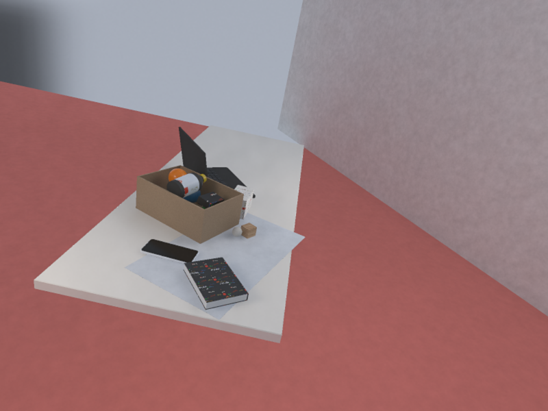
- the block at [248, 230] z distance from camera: 1.27 m.
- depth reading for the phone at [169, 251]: 1.12 m.
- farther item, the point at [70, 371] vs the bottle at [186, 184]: The point at [70, 371].
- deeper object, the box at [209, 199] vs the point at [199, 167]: The point at [199, 167].
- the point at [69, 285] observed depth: 0.94 m.
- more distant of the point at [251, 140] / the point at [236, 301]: The point at [251, 140].
